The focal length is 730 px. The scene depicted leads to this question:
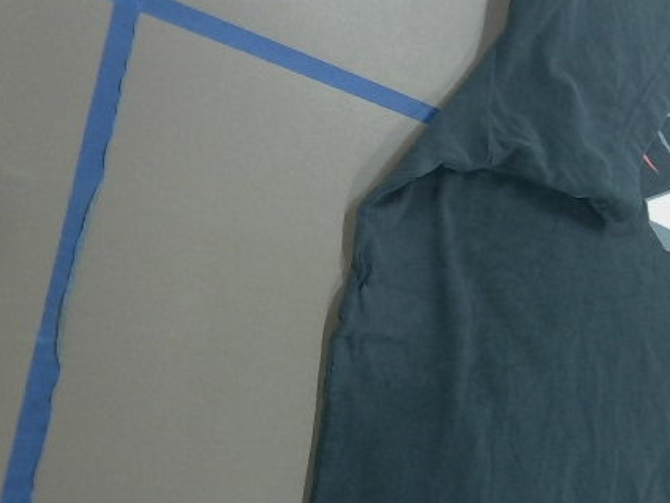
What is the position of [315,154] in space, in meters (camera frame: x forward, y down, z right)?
(0.329, -0.043, -0.009)

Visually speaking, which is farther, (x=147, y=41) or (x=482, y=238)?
(x=482, y=238)

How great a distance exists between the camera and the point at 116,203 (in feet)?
0.935

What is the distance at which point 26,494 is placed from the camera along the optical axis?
0.850ft

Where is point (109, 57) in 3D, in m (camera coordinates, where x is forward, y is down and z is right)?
(0.291, -0.074, -0.086)

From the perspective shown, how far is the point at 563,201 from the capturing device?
0.396m

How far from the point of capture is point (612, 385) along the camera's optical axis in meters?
0.397

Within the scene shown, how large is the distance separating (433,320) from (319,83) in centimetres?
12.1

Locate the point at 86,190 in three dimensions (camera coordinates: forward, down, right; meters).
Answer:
(0.281, -0.022, -0.092)

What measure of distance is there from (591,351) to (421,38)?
0.190m

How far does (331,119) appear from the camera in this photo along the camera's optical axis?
13.21 inches

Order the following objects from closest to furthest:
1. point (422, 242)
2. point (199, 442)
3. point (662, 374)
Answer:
point (199, 442) → point (422, 242) → point (662, 374)

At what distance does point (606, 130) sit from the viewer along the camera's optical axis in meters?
0.412

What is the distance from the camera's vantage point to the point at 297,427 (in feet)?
1.016

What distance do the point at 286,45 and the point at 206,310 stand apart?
0.122 meters

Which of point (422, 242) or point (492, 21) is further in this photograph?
point (492, 21)

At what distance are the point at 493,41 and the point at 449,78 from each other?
40mm

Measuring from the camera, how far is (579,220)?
40.1 cm

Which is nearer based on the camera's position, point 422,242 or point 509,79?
point 422,242

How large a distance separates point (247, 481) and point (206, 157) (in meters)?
0.132

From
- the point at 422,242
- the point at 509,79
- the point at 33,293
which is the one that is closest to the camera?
the point at 33,293

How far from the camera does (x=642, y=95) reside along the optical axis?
1.438 ft

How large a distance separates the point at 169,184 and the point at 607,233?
0.817ft
